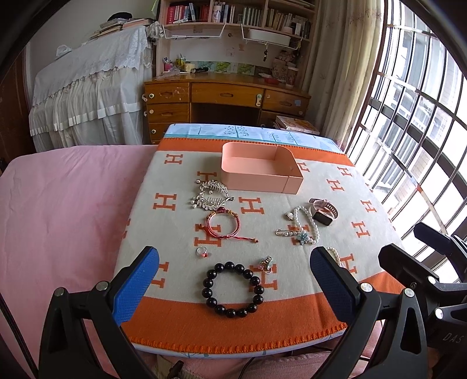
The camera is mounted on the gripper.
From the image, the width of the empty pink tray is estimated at 193 mm.
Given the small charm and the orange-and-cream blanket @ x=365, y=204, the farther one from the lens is the orange-and-cream blanket.
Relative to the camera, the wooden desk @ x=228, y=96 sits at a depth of 1084 mm.
